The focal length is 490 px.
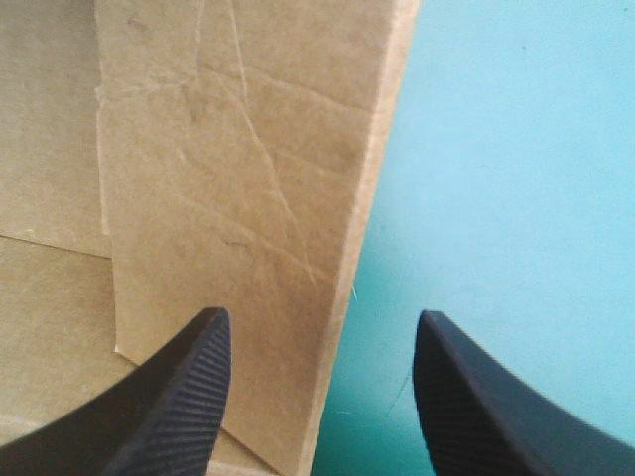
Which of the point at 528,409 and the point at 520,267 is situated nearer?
the point at 528,409

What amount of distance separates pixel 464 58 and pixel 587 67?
0.062 meters

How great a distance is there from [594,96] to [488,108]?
0.053 m

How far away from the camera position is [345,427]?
0.260m

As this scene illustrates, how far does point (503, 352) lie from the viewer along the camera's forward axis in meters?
0.255

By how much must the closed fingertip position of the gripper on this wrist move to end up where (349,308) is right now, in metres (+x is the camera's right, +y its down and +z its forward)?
(0.016, 0.018, 0.138)

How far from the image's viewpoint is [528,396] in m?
0.083

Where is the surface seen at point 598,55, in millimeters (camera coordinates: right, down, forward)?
(143, -81, 251)

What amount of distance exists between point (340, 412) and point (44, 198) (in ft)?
0.643

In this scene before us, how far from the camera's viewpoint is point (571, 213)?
253 mm

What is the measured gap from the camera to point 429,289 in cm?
25.8

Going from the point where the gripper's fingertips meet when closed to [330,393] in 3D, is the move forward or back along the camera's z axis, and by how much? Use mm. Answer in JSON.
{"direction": "forward", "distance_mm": 139}

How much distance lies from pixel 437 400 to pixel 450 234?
163 millimetres

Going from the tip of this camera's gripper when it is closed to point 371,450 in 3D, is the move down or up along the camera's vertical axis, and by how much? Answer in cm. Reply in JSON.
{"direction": "down", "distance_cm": 9.2}

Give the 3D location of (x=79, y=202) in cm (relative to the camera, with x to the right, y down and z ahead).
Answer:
(-12.8, -0.7, 26.7)

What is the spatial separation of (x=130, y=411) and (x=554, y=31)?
26.3 centimetres

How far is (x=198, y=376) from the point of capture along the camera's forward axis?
0.313 feet

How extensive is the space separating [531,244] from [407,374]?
9.3cm

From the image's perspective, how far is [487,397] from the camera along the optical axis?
0.268 feet

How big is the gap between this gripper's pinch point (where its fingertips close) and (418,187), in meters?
0.152

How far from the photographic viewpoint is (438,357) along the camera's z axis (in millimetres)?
101

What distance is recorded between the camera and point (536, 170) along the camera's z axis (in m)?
0.254

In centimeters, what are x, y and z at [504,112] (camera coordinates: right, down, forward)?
(9.7, -5.3, 25.5)

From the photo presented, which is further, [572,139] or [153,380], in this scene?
[572,139]
